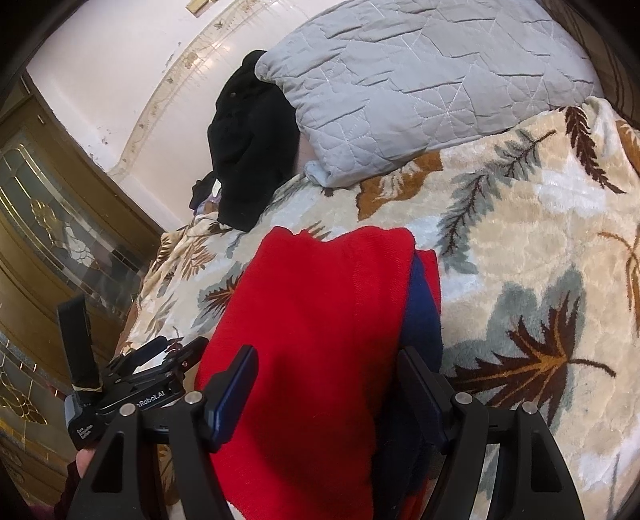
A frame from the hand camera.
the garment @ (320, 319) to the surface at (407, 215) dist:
16 cm.
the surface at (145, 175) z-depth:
97 cm.
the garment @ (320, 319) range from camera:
16 cm.
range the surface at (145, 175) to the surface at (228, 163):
93 cm.
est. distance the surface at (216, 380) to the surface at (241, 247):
38 cm.
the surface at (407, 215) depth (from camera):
25 cm.
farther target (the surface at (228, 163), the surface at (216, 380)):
The surface at (228, 163).
